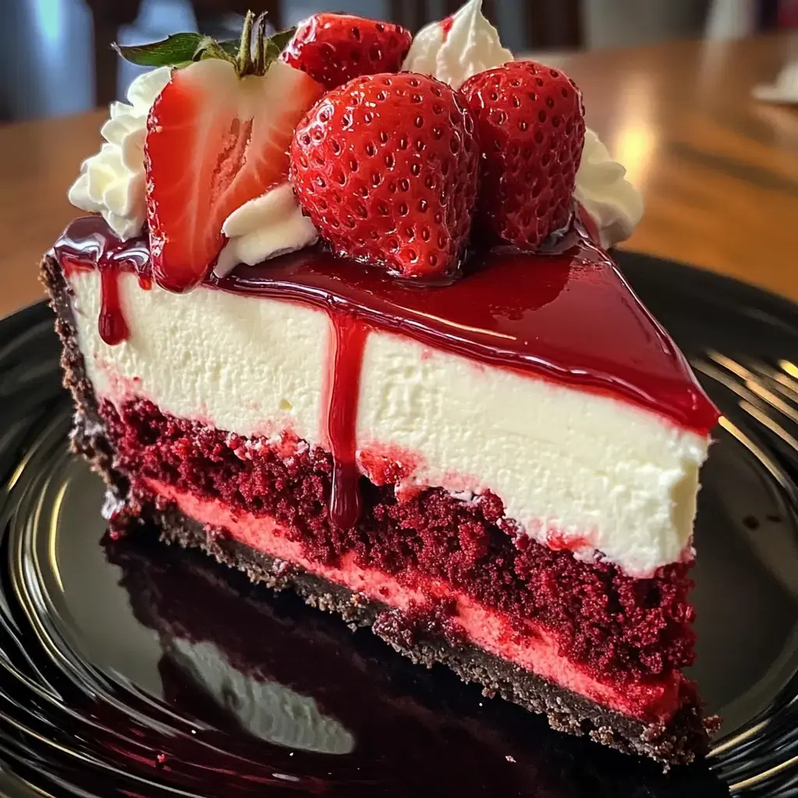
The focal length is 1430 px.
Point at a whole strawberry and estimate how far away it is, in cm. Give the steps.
Pixel: (390, 171)
Edge pixels: (351, 80), (434, 273)
Apparent size = √((434 − 351)² + (273 − 80)²) = 210 px
Real size ≈ 3.3 cm
Depth = focal length × real size ÷ apparent size = 1430 × 3.3 ÷ 210 = 22.5 cm
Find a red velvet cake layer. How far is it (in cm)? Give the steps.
Pixel: (424, 544)
Edge pixels: (100, 408), (691, 644)
Apparent size = √((691 − 100)² + (644 − 408)²) = 636 px
Real size ≈ 10.9 cm
Depth = focal length × real size ÷ apparent size = 1430 × 10.9 ÷ 636 = 24.5 cm
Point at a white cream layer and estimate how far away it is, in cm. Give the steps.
Pixel: (410, 414)
Edge pixels: (75, 305), (693, 501)
Apparent size = √((693 − 75)² + (501 − 305)²) = 648 px
Real size ≈ 10.6 cm
Depth = focal length × real size ÷ apparent size = 1430 × 10.6 ÷ 648 = 23.4 cm
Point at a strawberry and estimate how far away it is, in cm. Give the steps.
Pixel: (214, 157)
Edge pixels: (156, 280), (275, 61)
Apparent size = √((275 − 156)² + (280 − 61)²) = 249 px
Real size ≈ 4.1 cm
Depth = focal length × real size ÷ apparent size = 1430 × 4.1 ÷ 249 = 23.5 cm
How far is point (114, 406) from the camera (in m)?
0.278
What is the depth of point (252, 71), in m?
0.238
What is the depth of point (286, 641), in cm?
25.6
